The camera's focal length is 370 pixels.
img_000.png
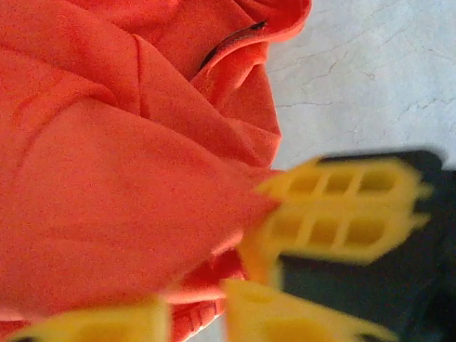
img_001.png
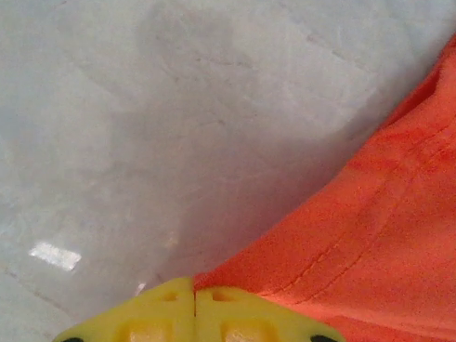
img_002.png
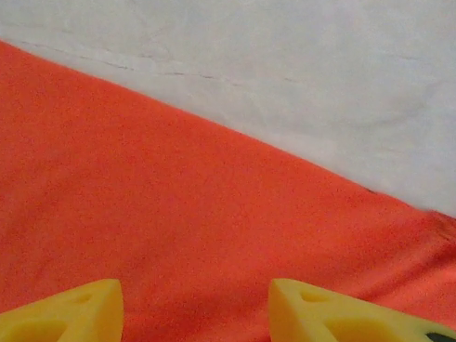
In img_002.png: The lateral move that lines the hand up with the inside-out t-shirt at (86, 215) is 48 millimeters left.
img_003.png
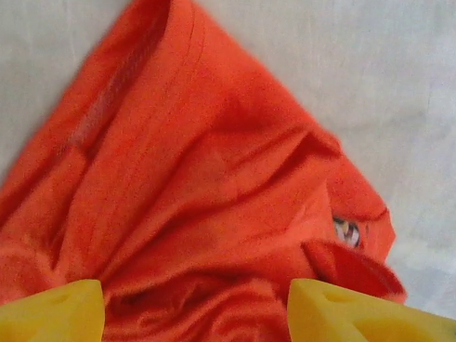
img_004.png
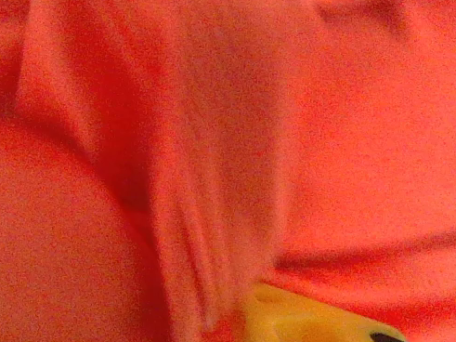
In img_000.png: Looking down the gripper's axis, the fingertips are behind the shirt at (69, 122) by 43 millimeters.
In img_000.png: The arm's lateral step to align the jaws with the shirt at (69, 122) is 40 millimeters left.
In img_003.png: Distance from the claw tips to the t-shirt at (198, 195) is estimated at 63 millimeters.
